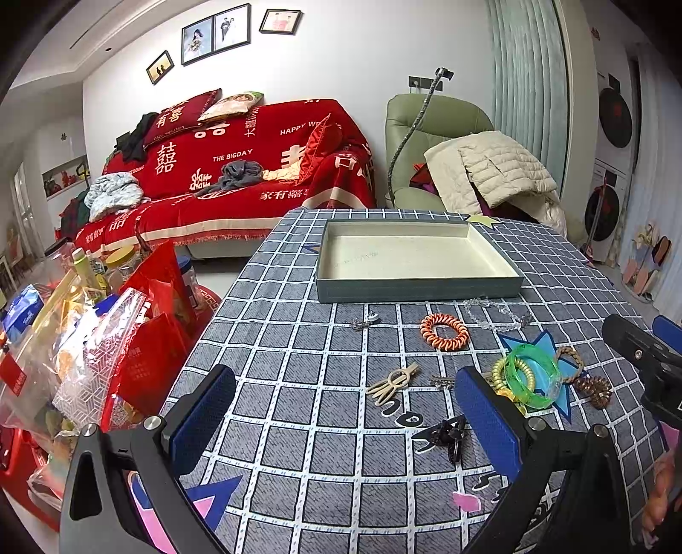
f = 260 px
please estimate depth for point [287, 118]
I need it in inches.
The depth is 57.0 in.
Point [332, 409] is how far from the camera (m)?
Somewhere near 0.213 m.
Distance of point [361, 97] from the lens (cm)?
151.1 cm.
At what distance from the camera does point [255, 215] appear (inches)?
Its depth is about 45.6 in.
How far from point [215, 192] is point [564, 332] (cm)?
Approximately 158.5 cm.
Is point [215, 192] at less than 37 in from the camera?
No.
